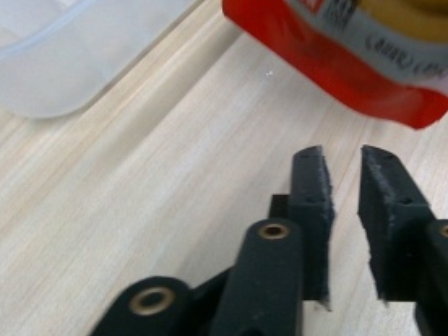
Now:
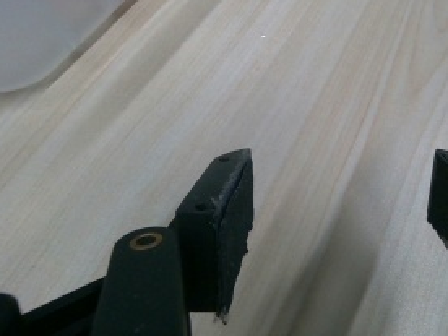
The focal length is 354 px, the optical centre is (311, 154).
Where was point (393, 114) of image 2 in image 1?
[382, 146]
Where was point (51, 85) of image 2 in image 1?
[85, 112]
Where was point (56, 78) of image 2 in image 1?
[89, 106]
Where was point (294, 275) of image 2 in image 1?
hidden
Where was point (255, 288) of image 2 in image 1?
hidden
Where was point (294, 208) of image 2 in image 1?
hidden
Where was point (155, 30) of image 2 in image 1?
[176, 66]
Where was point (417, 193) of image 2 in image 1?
hidden
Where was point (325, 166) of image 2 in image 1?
hidden
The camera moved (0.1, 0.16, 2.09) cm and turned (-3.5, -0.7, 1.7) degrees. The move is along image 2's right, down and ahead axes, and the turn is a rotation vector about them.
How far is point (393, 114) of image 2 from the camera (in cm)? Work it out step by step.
Same point in image 1: (382, 146)
Lens distortion: small
With the camera's turn undone = (382, 146) rotated by (3.5, 0.7, -1.7) degrees = (386, 122)
Parallax in y = 122 - 114 = 8 px, too small to triangulate
Depth by eye: about 15.2 cm
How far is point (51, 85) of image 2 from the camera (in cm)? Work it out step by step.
Same point in image 1: (85, 112)
Lens distortion: small
With the camera's turn undone = (85, 112) rotated by (3.5, 0.7, -1.7) degrees = (88, 97)
Parallax in x = 88 - 51 = 37 px
Pixels from centre = 88 - 311 = -223 px
Depth = (focal length * move right - pixels from centre * move ahead) / parallax = (354 * 0.1 - (-223) * 2.09) / 37 = (35.4 - (-466.07)) / 37 = 501.47 / 37 = 13.6 cm
